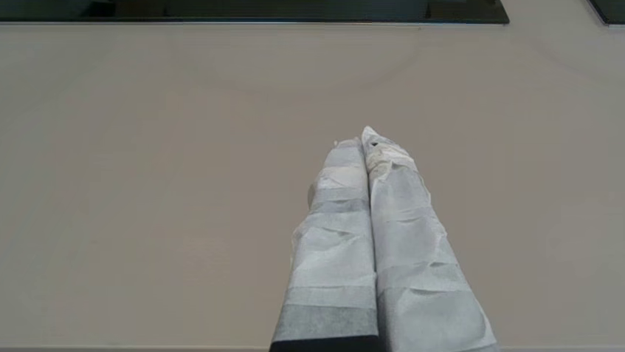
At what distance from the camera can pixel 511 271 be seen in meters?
0.255

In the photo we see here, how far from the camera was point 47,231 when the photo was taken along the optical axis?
0.275 metres

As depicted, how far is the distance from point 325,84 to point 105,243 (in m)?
0.182

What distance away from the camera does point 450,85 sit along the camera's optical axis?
34.7cm

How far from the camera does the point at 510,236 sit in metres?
0.268

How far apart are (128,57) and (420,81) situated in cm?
22.4

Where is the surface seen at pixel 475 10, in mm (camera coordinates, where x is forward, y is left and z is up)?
(401, -140, 141)

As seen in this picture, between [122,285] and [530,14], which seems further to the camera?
[530,14]

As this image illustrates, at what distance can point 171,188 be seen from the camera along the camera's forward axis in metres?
0.292

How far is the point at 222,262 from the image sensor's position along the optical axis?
261 millimetres

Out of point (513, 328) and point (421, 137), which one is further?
point (421, 137)

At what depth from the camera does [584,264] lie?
0.840 feet

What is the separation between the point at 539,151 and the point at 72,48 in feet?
1.166

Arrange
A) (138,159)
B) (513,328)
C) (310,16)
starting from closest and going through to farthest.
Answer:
(513,328), (138,159), (310,16)

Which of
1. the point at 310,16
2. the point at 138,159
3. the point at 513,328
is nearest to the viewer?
the point at 513,328

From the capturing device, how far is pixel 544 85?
34.6cm

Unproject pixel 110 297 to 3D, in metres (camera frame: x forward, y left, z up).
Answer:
(0.249, 0.105, -0.063)

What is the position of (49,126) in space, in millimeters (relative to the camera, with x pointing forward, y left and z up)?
(327, 178, 33)

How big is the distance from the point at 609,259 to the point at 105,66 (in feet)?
1.192

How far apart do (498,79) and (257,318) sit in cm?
24.6

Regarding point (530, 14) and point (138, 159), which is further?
point (530, 14)

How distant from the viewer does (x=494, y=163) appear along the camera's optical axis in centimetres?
30.1

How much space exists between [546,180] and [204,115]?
0.229 metres
